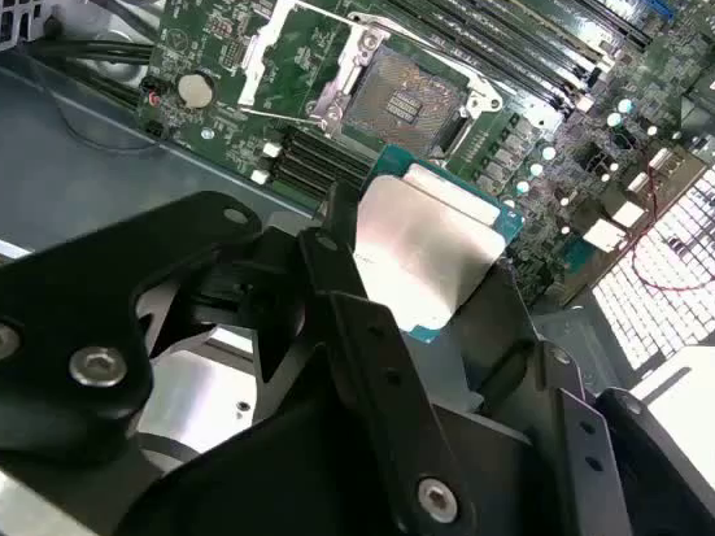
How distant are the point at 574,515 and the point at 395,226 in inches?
3.50

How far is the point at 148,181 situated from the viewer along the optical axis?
0.959 feet

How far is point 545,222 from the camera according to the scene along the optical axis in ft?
1.142

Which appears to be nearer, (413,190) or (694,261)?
(413,190)

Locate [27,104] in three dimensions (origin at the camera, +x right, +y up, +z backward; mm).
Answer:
(-183, 91, -292)

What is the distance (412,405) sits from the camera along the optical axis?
0.247 feet

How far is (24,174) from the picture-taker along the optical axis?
0.244m

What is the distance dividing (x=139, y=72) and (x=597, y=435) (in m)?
0.334

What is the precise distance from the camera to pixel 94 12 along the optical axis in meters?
0.309

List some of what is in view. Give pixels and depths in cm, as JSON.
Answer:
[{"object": "cpu cover", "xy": [258, 57], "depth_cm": 25.6}]

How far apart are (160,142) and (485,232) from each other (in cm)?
24.9

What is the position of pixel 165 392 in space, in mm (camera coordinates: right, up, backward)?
(-151, -98, -405)

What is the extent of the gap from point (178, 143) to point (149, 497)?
12.10 inches

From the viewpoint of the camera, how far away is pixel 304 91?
0.310 m

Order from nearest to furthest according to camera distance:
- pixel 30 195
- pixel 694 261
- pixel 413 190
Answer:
pixel 413 190 → pixel 30 195 → pixel 694 261

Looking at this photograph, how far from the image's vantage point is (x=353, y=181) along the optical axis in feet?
1.109

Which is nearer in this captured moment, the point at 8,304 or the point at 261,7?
the point at 8,304

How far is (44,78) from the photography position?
1.036 feet
